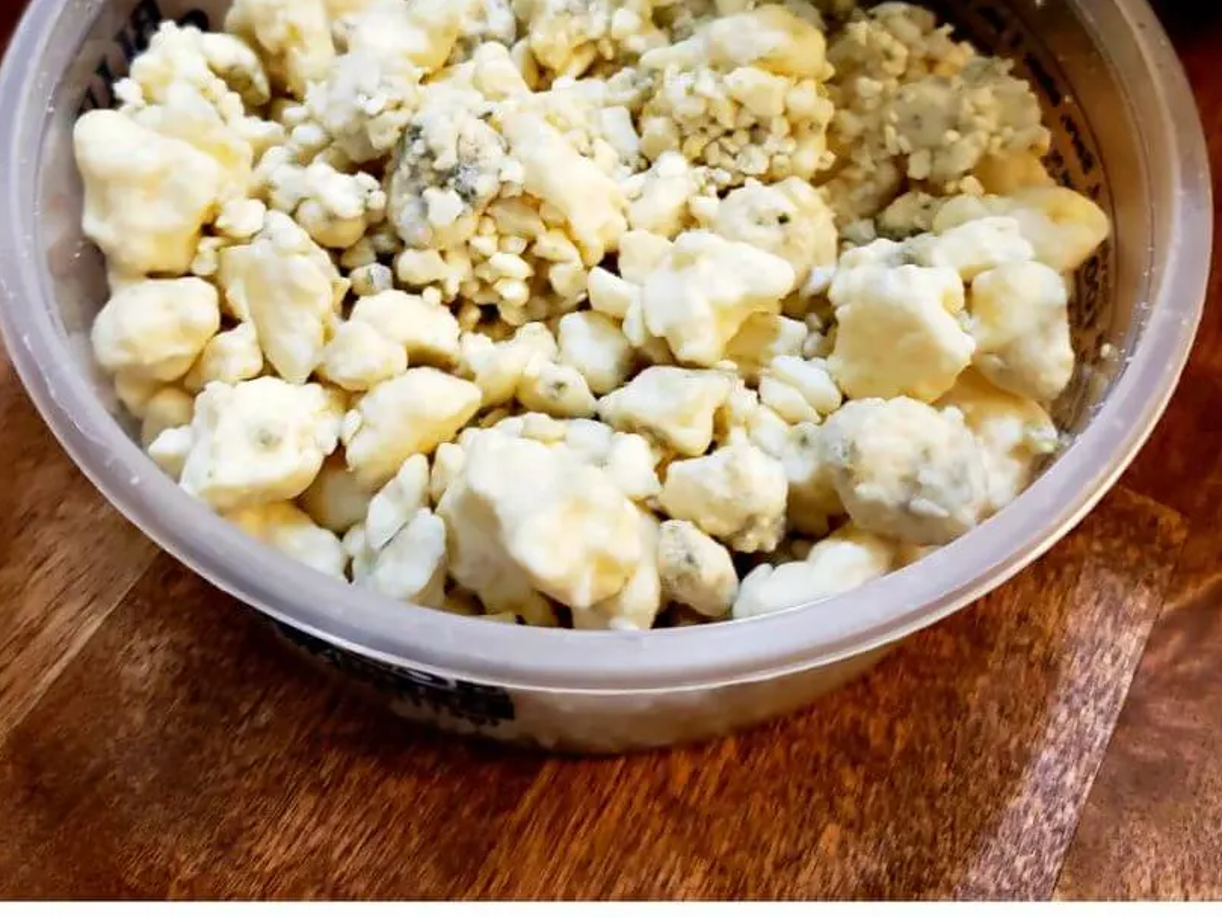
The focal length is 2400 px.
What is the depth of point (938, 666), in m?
0.240
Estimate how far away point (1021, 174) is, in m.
0.248
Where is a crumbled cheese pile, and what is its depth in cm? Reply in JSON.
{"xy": [585, 271], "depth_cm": 23.7}
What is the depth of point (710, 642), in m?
0.207
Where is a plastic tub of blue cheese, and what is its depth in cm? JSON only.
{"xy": [592, 221], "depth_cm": 23.6}
